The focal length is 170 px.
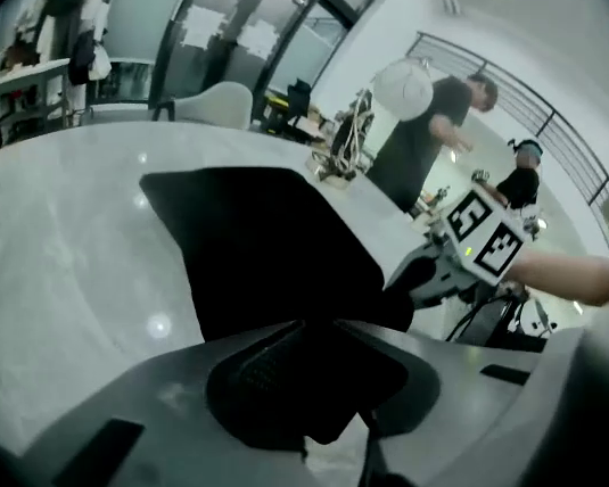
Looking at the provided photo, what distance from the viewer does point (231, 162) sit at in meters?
0.299

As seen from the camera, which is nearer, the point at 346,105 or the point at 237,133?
the point at 237,133

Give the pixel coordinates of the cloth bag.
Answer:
(279, 255)

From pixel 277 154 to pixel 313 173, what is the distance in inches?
4.30

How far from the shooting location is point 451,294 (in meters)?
0.162

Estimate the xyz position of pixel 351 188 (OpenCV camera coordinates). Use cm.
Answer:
(14.5, -17.3, 50.8)

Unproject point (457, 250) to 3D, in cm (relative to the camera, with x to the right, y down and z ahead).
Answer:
(16.0, 0.9, 14.4)

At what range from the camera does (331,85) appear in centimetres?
240.2

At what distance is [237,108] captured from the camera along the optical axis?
764mm

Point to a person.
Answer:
[420, 134]

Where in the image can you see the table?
(63,278)

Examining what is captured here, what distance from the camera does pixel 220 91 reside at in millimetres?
717

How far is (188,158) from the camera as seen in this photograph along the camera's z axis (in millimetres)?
248

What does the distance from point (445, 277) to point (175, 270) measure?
29.2 cm

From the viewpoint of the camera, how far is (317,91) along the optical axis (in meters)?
2.538

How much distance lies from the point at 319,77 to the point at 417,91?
3.548m

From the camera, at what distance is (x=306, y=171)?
16.93 inches

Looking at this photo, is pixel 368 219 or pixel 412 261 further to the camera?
pixel 368 219

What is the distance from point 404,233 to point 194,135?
0.625m

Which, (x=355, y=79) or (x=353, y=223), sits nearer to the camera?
(x=353, y=223)
